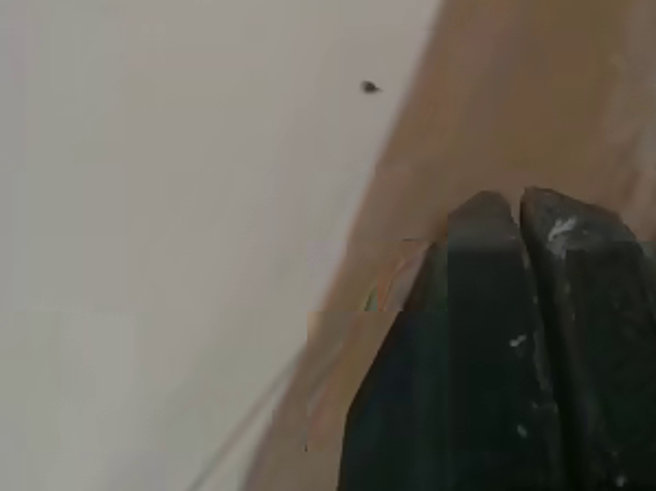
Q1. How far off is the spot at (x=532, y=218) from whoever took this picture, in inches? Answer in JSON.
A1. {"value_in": 3.3}

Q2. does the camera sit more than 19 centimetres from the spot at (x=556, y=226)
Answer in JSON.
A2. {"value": false}

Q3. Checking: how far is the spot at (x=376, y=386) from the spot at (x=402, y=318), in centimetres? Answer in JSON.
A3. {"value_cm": 0.8}

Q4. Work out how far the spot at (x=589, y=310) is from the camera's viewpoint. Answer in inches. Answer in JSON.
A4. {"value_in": 2.7}

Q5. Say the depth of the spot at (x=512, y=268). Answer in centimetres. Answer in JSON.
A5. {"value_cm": 7.4}

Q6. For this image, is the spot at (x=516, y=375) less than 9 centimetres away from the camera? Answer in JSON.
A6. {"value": true}

